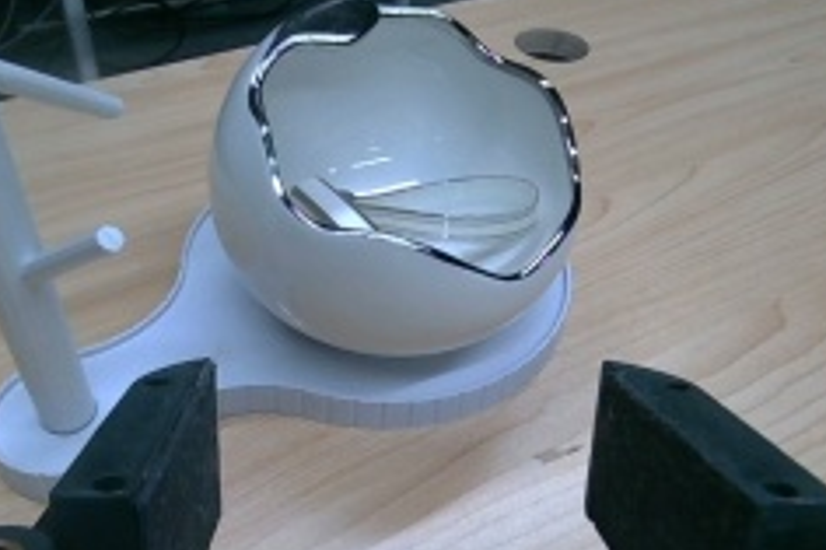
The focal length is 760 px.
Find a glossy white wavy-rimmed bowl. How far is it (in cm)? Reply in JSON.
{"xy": [376, 103], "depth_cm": 30.3}
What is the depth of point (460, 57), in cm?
29.7
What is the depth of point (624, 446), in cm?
9.3
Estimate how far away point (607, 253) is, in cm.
36.0
